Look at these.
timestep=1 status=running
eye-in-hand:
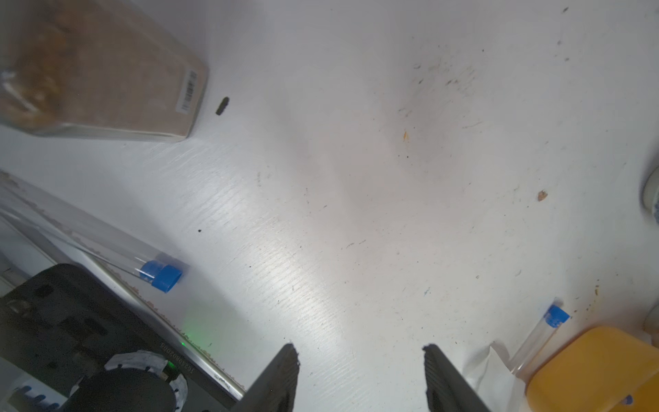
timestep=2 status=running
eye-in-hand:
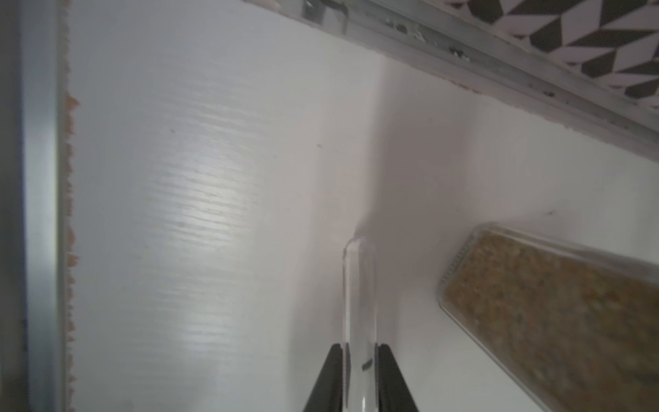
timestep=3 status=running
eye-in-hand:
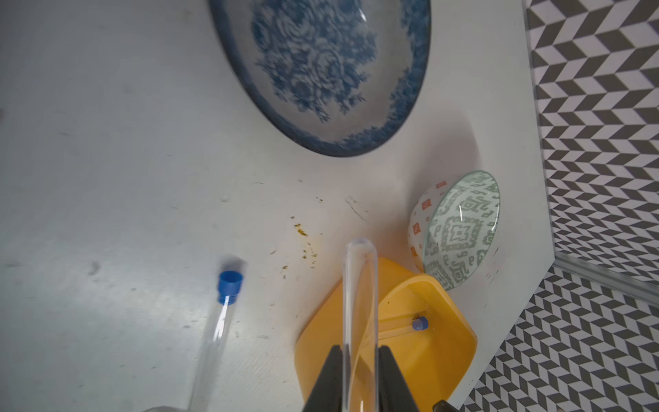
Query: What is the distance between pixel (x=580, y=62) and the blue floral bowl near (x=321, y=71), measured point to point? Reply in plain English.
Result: Measured in 3D, the distance from pixel (x=580, y=62) to the blue floral bowl near (x=321, y=71) is 325 millimetres.
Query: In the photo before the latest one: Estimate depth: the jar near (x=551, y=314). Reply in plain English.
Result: The distance between the camera and the jar near (x=551, y=314) comes out to 77 millimetres.
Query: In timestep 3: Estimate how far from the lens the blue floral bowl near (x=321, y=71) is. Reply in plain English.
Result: The z-distance from the camera to the blue floral bowl near (x=321, y=71) is 157 millimetres.
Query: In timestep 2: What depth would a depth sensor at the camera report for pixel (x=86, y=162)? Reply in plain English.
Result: Pixel (x=86, y=162) is at a depth of 87 millimetres.
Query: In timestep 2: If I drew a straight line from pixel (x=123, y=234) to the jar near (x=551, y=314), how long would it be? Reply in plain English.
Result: Taking depth into account, pixel (x=123, y=234) and the jar near (x=551, y=314) are 161 millimetres apart.
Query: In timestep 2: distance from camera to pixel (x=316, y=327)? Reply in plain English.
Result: The range from the camera to pixel (x=316, y=327) is 116 millimetres.
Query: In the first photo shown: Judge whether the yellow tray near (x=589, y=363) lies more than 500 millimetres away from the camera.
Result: No
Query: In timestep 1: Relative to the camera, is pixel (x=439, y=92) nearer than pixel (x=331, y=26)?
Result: No
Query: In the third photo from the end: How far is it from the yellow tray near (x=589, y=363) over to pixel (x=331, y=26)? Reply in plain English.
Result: The segment joining the yellow tray near (x=589, y=363) and pixel (x=331, y=26) has a length of 414 millimetres.
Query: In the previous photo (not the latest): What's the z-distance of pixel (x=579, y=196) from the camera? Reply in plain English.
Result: By my estimate, pixel (x=579, y=196) is 153 millimetres from the camera.
